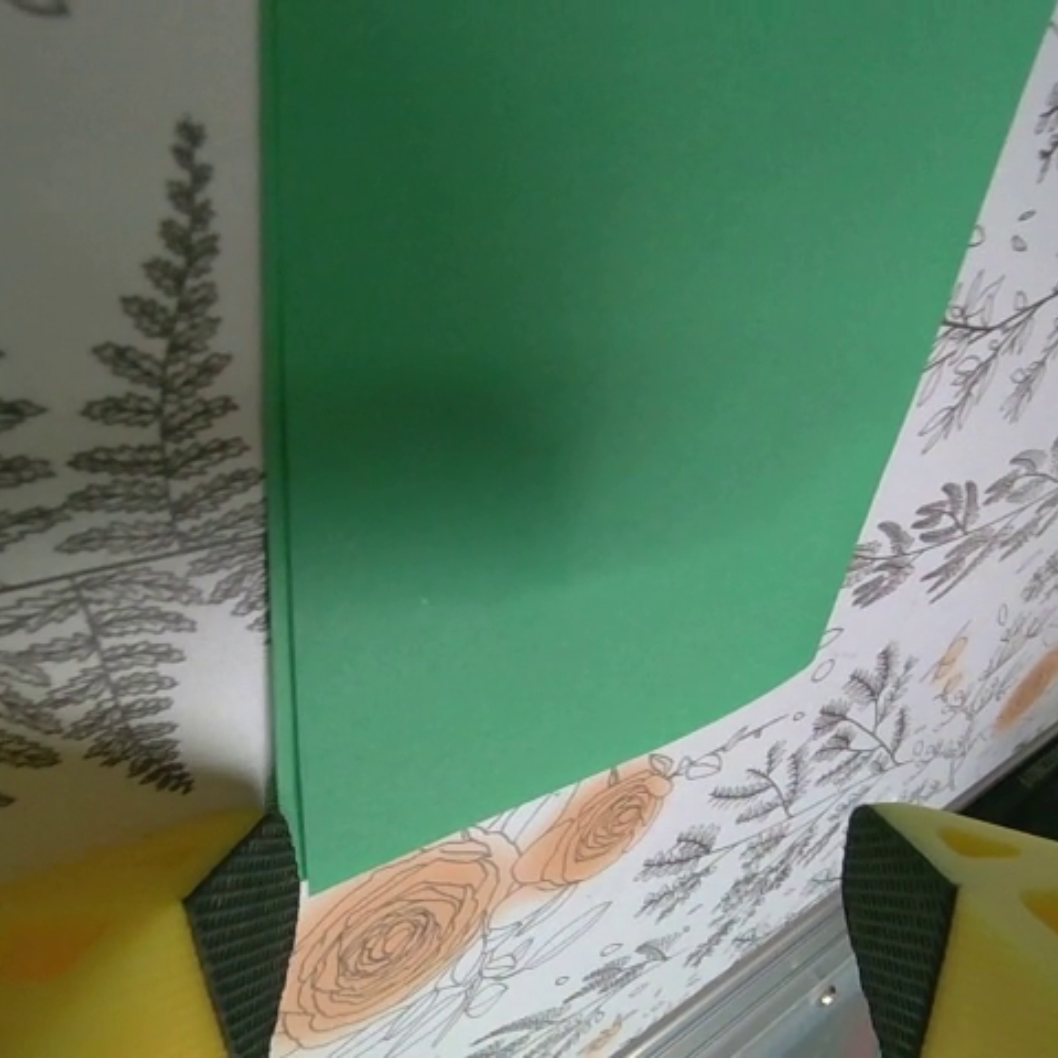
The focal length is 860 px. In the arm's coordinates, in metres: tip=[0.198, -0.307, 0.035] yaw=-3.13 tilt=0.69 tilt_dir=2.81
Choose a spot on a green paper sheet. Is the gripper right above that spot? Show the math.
Green paper sheet: pixel (616, 258)
Where the gripper would land: (475, 739)
Gap right in the picture: about 0.022 m
Gap up in the picture: about 0.055 m
Picture right, in the arm's axes = (cos(yaw), sin(yaw)) = (cos(-3.13), sin(-3.13)) = (-1.000, -0.012)
Picture up, in the arm's axes = (-sin(yaw), cos(yaw)) = (0.012, -1.000)
Move = gap right * picture right + gap up * picture up = 0.022 * (-1.000, -0.012) + 0.055 * (0.012, -1.000) = (-0.021, -0.055) m
Target = tip + move = (0.198, -0.307) + (-0.021, -0.055) = (0.177, -0.362) m
Distance to move = sqrt((-0.021)^2 + (-0.055)^2) = 0.059 m
Lined up (within 0.02 m)? 0.059 >= 0.02, so no
